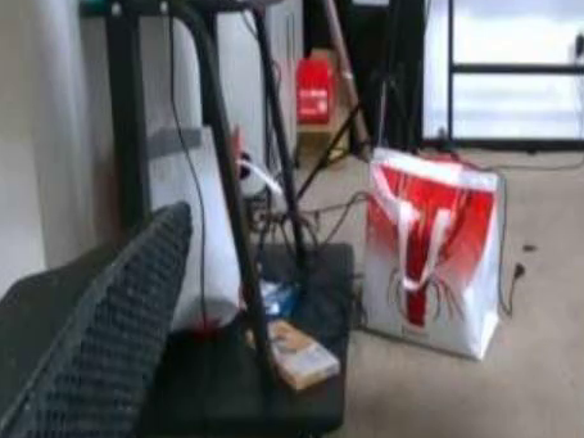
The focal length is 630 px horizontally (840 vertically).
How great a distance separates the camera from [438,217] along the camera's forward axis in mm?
1300

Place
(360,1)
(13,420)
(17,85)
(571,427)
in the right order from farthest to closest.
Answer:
(360,1)
(571,427)
(17,85)
(13,420)

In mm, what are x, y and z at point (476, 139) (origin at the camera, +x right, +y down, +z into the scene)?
(901, -290, 2950)

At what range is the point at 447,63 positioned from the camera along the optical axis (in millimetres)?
2592

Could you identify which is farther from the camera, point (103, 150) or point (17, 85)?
point (103, 150)

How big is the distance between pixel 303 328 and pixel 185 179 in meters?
0.330

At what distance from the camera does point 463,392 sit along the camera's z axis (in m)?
1.239

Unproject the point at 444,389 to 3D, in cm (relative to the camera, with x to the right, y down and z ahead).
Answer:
(31.2, 26.1, 125.2)

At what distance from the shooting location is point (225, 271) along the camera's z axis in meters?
1.212

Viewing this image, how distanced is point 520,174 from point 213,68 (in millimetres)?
1951

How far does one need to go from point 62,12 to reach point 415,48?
205.8 cm

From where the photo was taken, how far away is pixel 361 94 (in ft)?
9.370

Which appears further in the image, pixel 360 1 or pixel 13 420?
pixel 360 1

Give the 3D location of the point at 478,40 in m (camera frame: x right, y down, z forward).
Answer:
(0.876, -0.630, 2.839)

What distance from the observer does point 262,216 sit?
1836 millimetres

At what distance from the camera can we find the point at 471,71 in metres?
2.653

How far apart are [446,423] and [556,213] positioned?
1.217 meters

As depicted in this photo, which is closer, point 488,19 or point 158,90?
point 158,90

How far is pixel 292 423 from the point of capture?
105.6 cm

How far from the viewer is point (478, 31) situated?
2.829m

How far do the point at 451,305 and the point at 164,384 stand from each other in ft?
1.941

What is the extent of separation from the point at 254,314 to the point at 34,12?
48.0 centimetres

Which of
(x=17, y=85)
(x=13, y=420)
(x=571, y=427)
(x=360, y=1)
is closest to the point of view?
(x=13, y=420)
